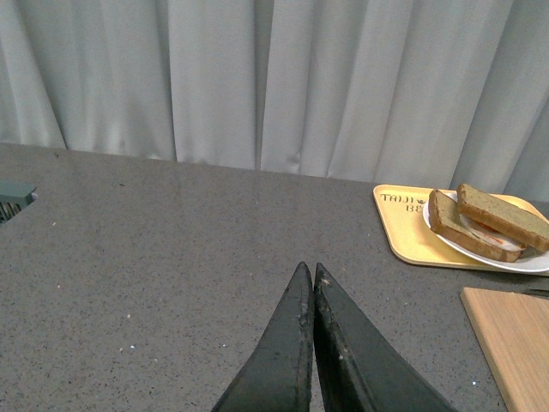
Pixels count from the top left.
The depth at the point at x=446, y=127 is sixty-four centimetres.
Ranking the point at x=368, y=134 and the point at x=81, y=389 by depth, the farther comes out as the point at x=368, y=134.
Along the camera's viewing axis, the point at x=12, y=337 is thirty-seven centimetres out.
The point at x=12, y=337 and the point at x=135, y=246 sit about eighteen centimetres from each other.
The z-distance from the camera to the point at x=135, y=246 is fifty-one centimetres.
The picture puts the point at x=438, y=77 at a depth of fifty-nine centimetres.
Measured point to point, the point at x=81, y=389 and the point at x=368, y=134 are fifty-nine centimetres apart.
